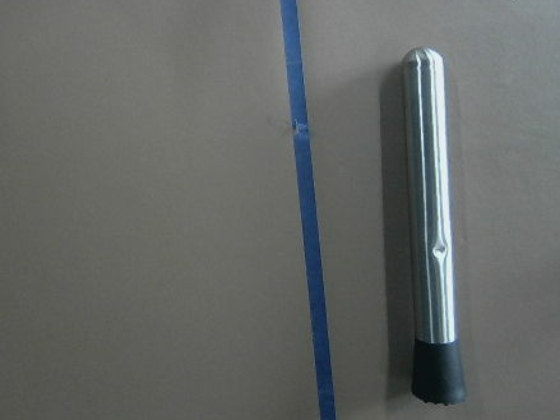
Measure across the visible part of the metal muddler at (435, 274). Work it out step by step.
Real size ≈ 20.6 cm
Edges: (429, 48), (439, 402)
Apparent size = √((439 − 429)² + (402 − 48)²) = 354 px
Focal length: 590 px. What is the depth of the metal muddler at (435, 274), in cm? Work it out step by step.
Distance from the camera = focal length × real size ÷ apparent size = 590 × 20.6 ÷ 354 = 34.3 cm
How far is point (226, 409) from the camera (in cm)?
37.3
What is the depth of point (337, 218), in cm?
36.7
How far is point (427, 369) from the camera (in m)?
0.35
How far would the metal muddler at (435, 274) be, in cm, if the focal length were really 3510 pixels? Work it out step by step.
Distance from the camera = focal length × real size ÷ apparent size = 3510 × 20.6 ÷ 354 = 204.3 cm
